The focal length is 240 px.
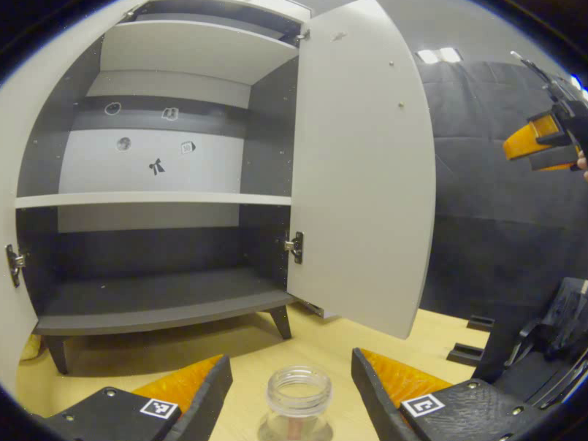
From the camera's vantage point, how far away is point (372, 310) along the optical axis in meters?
0.294

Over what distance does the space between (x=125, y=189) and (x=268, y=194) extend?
364 millimetres

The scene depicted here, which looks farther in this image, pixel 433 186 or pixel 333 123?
pixel 333 123

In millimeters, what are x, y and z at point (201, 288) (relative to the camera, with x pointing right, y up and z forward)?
(-186, -155, 427)

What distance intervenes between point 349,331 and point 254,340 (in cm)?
23.5

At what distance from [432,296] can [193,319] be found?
1125mm

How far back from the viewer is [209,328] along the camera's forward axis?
0.480 metres

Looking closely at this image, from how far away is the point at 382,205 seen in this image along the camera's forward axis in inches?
11.42

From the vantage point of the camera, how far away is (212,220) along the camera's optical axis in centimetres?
61.1

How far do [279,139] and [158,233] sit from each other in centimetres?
38.9

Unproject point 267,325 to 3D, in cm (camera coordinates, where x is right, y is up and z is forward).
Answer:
(-6.5, -29.8, 53.0)

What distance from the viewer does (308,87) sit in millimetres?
410

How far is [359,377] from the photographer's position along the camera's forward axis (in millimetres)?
107

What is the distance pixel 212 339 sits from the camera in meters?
0.434

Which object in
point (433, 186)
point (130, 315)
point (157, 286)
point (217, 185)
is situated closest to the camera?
point (433, 186)

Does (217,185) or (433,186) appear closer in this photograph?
(433,186)

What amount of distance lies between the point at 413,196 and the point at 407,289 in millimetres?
130

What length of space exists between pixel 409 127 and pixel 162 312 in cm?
47.5

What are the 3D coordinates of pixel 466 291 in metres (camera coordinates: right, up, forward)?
(0.818, -0.354, 0.829)

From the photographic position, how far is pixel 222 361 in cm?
11.8

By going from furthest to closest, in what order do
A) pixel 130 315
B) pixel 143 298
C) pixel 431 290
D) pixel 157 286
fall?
pixel 431 290, pixel 157 286, pixel 143 298, pixel 130 315

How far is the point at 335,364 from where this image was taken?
37.5cm

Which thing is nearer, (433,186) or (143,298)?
(433,186)
